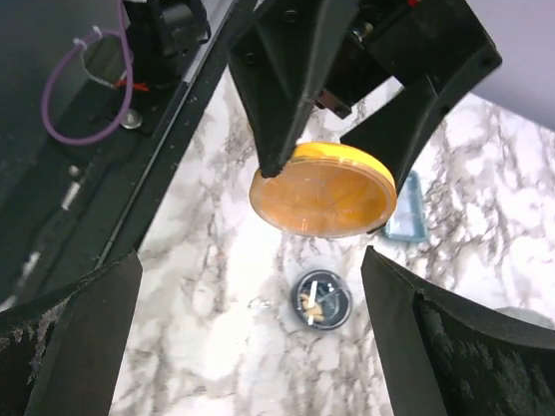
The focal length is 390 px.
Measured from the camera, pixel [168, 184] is fifty-one centimetres away.
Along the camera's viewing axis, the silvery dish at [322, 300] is forty-nine centimetres out.
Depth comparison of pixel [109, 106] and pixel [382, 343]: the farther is pixel [109, 106].
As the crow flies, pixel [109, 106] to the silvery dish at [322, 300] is thirty-eight centimetres.
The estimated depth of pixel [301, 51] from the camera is eighteen centimetres.
